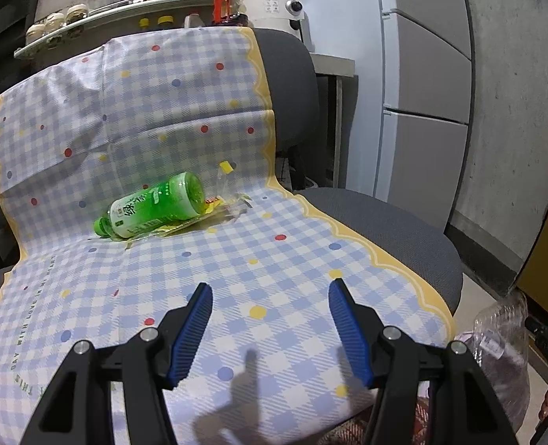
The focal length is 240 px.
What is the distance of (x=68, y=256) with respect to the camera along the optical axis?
279 mm

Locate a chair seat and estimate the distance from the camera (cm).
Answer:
[389,234], 30.0 cm

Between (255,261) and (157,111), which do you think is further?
(157,111)

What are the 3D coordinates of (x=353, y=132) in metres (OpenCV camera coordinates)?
(0.234, -0.268, 0.660)

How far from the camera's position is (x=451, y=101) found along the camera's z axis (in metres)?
0.554

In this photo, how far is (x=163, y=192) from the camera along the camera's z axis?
31.4 centimetres

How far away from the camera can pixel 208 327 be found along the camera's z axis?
18.5 centimetres

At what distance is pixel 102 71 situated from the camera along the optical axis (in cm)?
27.8

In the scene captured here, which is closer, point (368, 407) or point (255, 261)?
point (368, 407)

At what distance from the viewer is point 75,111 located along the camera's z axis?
0.276 metres

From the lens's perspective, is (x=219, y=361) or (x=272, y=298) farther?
(x=272, y=298)

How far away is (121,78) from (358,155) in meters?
0.628

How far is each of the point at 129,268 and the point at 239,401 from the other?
0.204m

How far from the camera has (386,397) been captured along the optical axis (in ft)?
0.155

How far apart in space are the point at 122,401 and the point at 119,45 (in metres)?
0.513

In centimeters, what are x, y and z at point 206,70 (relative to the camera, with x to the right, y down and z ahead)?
(-11.6, -26.8, 35.5)

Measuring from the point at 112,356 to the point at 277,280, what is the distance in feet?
0.626

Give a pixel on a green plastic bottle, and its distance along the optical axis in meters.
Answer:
(154, 210), 0.319 meters

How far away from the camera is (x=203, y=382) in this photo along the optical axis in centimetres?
13.9
